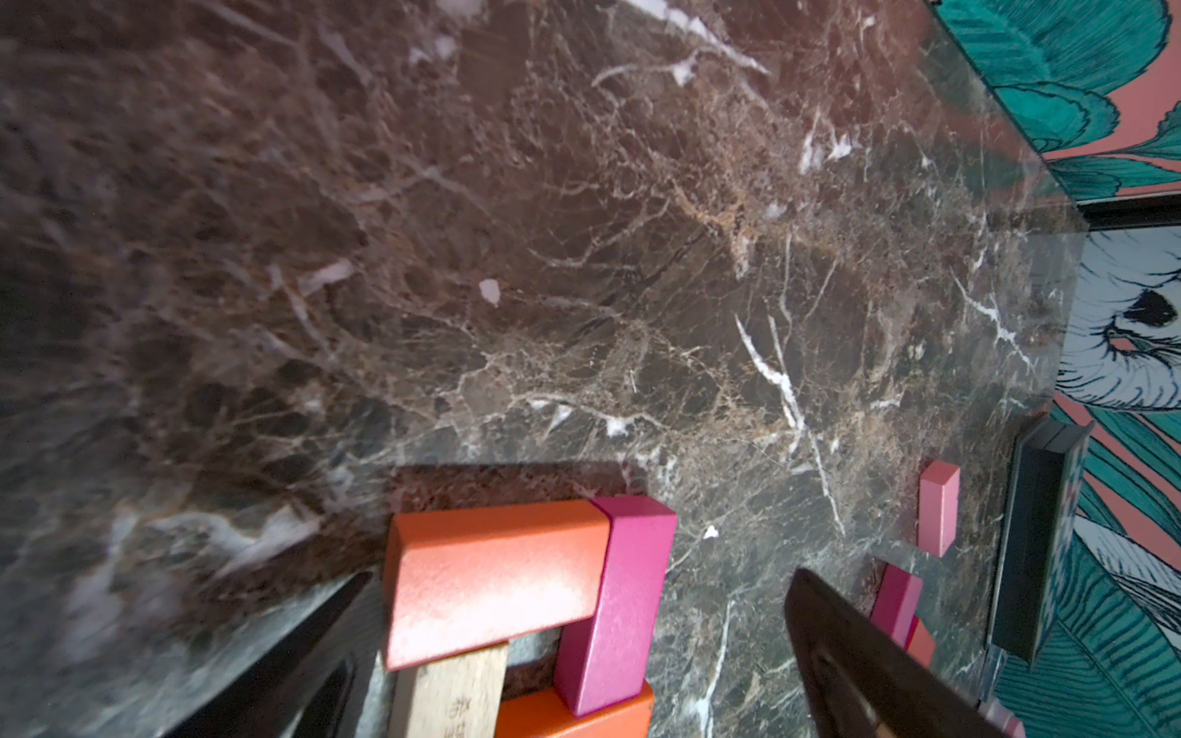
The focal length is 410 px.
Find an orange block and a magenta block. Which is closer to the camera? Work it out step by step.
Orange block: at (494, 575), depth ≈ 10.7 cm
Magenta block: at (941, 478), depth ≈ 30.1 cm
Comparison: 10.7 < 30.1
Closer to the camera: orange block
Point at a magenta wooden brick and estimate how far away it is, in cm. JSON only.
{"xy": [604, 647], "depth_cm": 13.1}
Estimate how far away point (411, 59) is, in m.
0.095
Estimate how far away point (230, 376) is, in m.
0.084
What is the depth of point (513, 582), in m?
0.110
